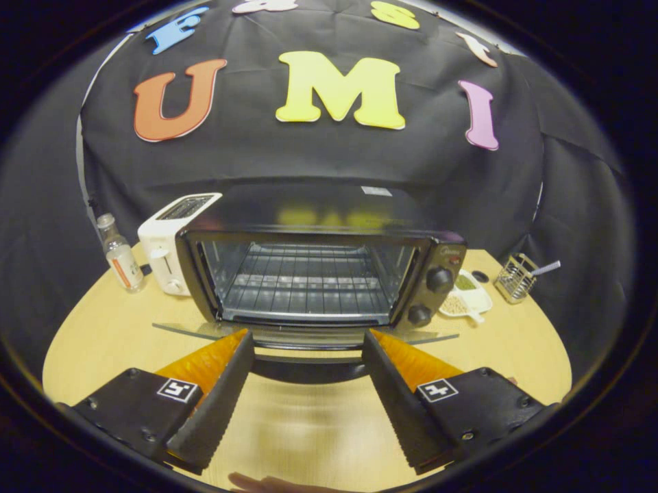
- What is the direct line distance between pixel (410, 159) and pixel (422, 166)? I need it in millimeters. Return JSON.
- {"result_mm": 49}
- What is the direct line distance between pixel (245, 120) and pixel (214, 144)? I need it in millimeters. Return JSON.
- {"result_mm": 122}
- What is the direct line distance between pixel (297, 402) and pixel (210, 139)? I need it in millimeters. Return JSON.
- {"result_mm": 736}
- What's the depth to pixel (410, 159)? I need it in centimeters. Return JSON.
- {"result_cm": 61}
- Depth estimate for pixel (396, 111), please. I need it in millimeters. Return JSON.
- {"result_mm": 521}
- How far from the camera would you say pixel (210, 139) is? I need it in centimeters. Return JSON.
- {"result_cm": 51}
